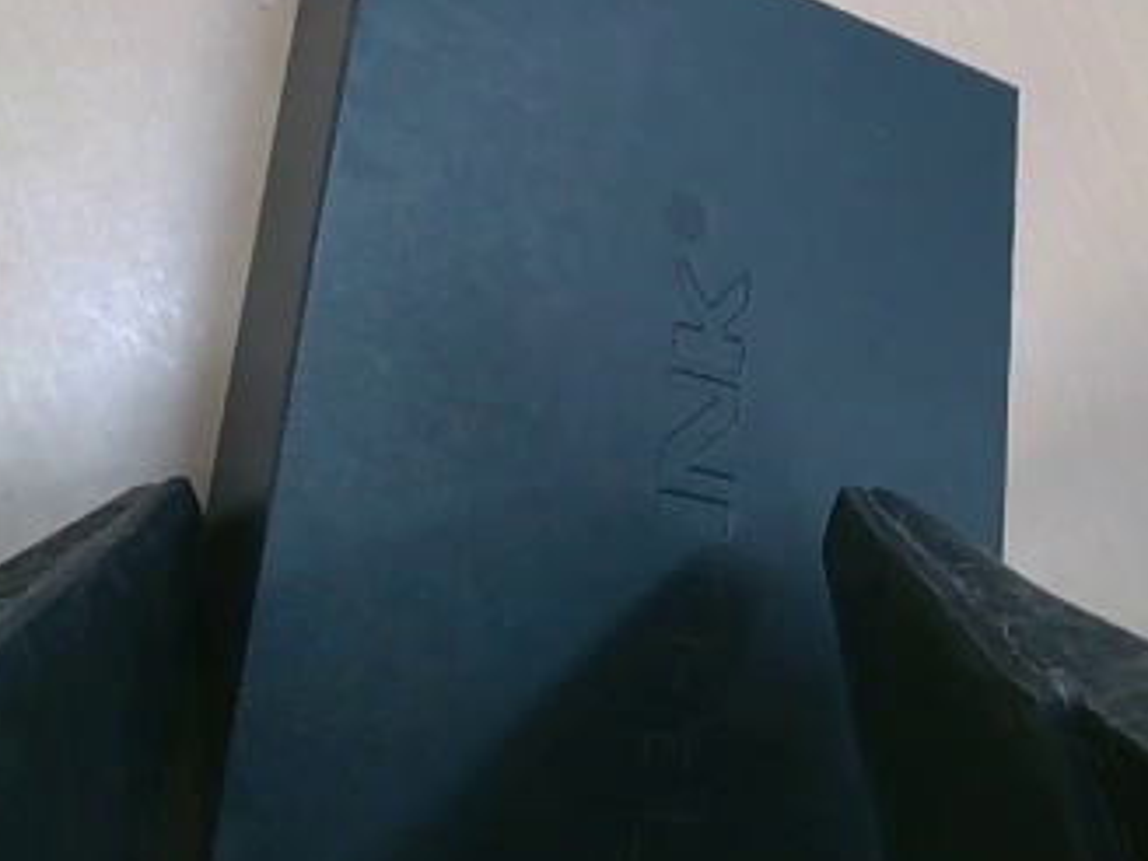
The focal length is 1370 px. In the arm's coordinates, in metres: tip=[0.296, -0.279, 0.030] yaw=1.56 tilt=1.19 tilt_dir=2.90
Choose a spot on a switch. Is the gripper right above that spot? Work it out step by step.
Switch: pixel (600, 383)
Spot straight below the gripper: (516, 515)
Gap right in the picture ≈ 0.005 m
Gap up in the picture ≈ 0.013 m
Picture right, in the arm's axes = (cos(yaw), sin(yaw)) = (cos(1.56), sin(1.56)) = (0.011, 1.000)
Picture up, in the arm's axes = (-sin(yaw), cos(yaw)) = (-1.000, 0.011)
Move = gap right × picture right + gap up × picture up = 0.005 × (0.011, 1.000) + 0.013 × (-1.000, 0.011) = (-0.013, 0.005) m
Target = tip + move = (0.296, -0.279) + (-0.013, 0.005) = (0.283, -0.274) m
Distance to move = √((-0.013)² + 0.005²) = 0.014 m
Lined up (within 0.02 m)? 0.014 < 0.02, so yes
